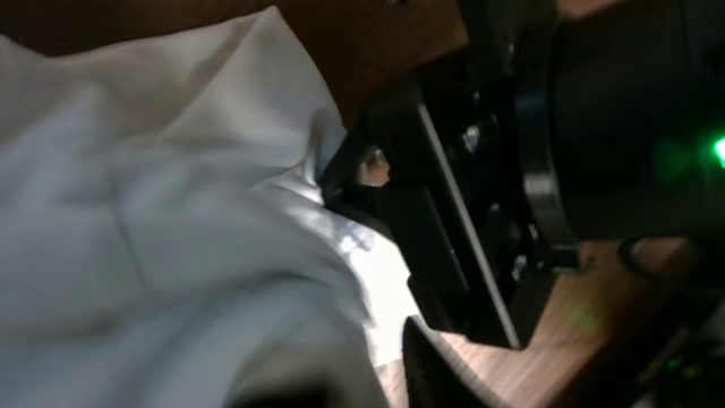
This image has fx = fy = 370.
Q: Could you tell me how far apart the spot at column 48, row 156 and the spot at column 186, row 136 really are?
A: 4.7 cm
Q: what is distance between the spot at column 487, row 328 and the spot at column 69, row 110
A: 15.8 cm
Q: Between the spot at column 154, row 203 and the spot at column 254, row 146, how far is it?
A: 4.4 cm
